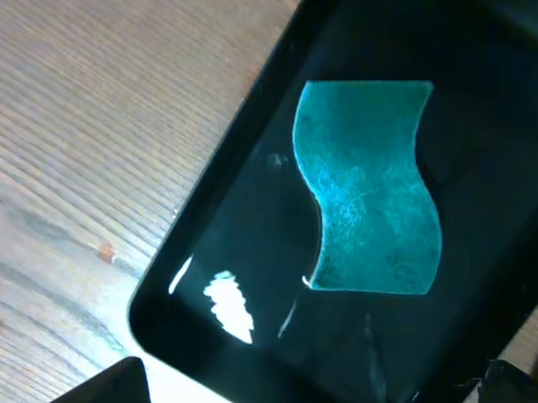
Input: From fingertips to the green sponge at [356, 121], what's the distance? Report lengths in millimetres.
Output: 161 mm
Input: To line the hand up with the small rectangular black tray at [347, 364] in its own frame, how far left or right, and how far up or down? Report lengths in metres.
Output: right by 0.022 m, down by 0.129 m
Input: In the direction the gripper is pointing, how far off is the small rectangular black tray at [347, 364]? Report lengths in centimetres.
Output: 14.2 cm
